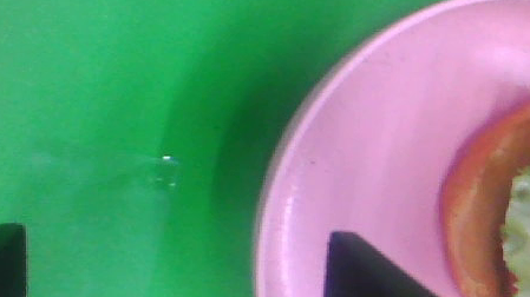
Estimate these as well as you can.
Looking down the gripper's axis, the fingertips are behind the pink plate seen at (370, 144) by 10.2 cm.
For the fingers to line up with the pink plate, the hand should shift 7.2 cm to the right.
